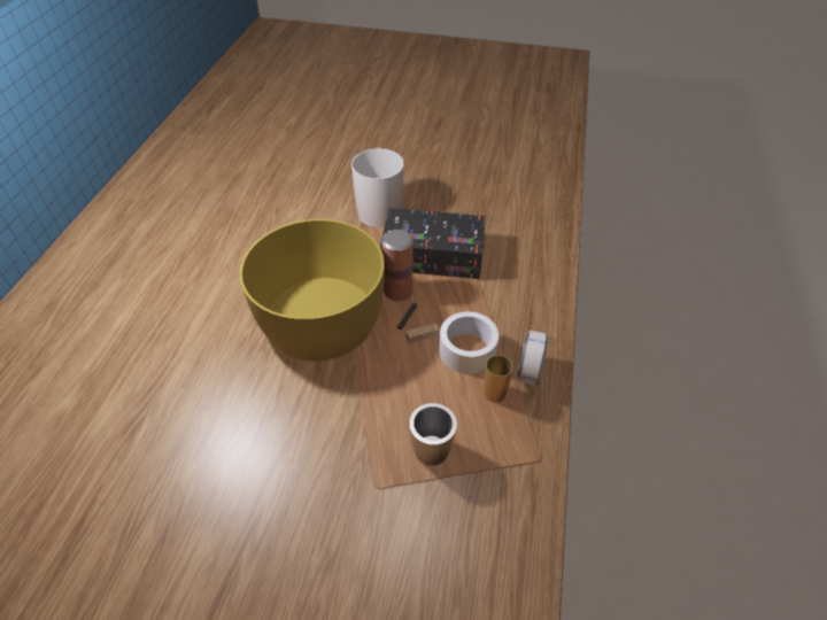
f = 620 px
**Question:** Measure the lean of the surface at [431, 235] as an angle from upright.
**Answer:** 90 deg

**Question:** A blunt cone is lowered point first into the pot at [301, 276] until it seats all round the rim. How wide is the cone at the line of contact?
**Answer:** 23 cm

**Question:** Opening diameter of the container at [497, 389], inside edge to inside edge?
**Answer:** 4 cm

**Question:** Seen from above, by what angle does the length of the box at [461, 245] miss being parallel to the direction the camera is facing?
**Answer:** 83 deg

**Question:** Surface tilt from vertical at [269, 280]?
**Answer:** 12 deg

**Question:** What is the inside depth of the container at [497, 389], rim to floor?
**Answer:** 7 cm

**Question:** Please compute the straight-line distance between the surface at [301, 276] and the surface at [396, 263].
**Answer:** 21 cm

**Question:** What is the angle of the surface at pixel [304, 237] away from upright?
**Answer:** 3 deg

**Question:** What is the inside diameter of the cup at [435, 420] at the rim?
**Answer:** 6 cm

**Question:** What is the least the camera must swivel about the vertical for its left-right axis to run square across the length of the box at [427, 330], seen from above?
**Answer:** 70 deg

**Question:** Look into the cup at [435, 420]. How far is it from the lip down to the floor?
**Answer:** 7 cm

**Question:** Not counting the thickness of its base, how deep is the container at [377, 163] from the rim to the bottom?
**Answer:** 12 cm

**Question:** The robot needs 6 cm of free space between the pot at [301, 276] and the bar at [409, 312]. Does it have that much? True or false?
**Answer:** False

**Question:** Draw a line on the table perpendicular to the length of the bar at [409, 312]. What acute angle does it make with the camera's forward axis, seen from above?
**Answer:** 64 deg

